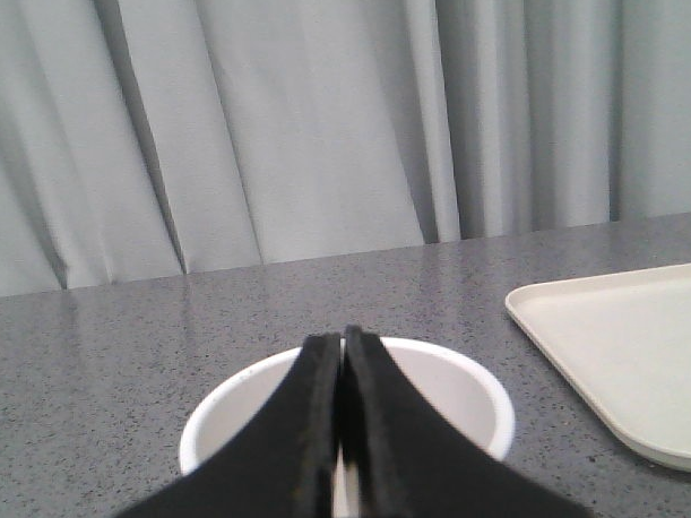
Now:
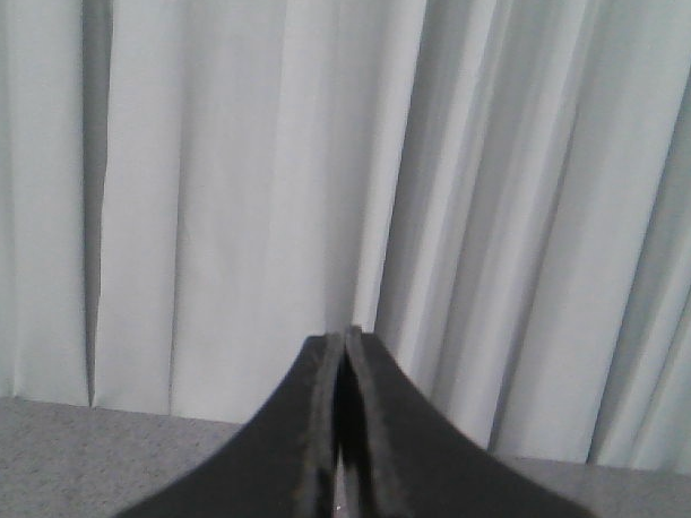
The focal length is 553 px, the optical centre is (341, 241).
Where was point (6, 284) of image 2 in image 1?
[67, 170]
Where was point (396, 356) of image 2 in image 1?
[480, 145]
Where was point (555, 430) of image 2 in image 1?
[684, 178]
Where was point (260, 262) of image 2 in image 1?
[306, 75]
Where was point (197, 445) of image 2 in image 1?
[296, 274]
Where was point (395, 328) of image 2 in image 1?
[471, 115]
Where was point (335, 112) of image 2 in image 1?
out of view
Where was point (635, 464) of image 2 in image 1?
out of view
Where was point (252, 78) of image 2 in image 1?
out of view
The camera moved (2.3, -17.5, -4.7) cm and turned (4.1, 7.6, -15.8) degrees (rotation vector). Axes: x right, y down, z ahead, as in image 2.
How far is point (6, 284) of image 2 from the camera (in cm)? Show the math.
Match in image 1: (67, 170)
Lens distortion: small
Without the rotation = (67, 170) rotated by (-4.1, -7.6, 15.8) degrees = (1, 119)
Shift in y = 119 - 284 = -165 px
Pixels from centre = 119 - 241 = -122 px
Depth = (focal length * move down - pixels from centre * move ahead) / shift = (553 * (-17.5) - (-122) * (-4.7)) / (-165) = (-9677.5 - 573.4) / (-165) = -10250.9 / (-165) = 62.1 cm
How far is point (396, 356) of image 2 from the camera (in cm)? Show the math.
Match in image 1: (480, 145)
Lens distortion: small
Without the rotation = (480, 145) rotated by (-4.1, -7.6, 15.8) degrees = (419, 217)
Shift in y = 217 - 356 = -139 px
Pixels from centre = 217 - 241 = -24 px
Depth = (focal length * move down - pixels from centre * move ahead) / shift = (553 * (-17.5) - (-24) * (-4.7)) / (-139) = (-9677.5 - 112.8) / (-139) = -9790.3 / (-139) = 70.4 cm
